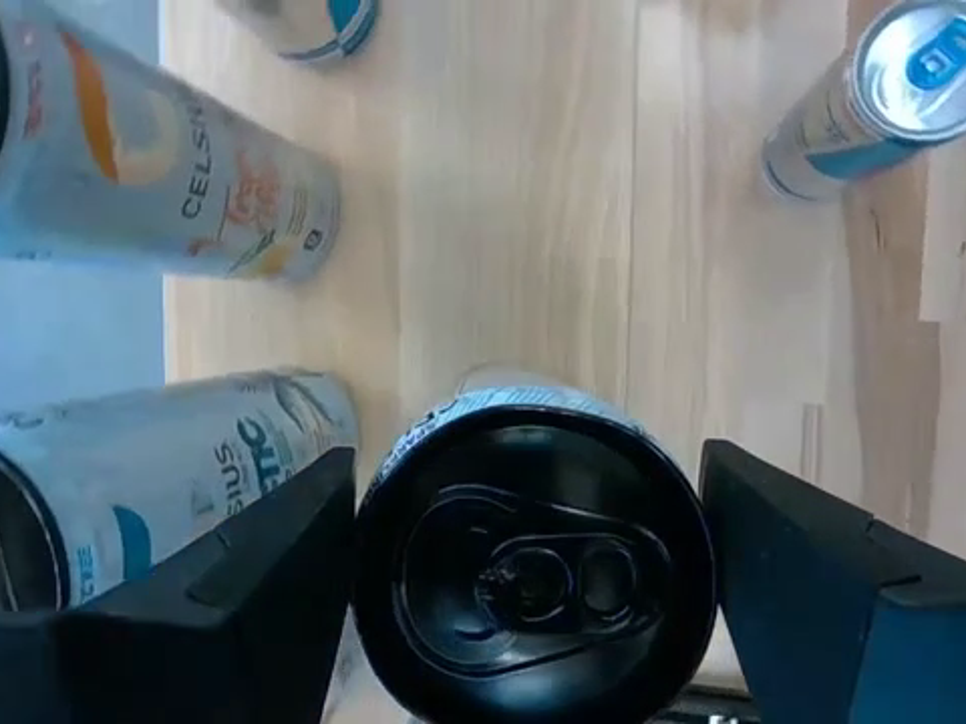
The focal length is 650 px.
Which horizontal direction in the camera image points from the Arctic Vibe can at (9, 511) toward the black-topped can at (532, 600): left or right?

right

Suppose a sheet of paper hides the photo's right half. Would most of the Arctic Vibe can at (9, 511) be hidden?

no

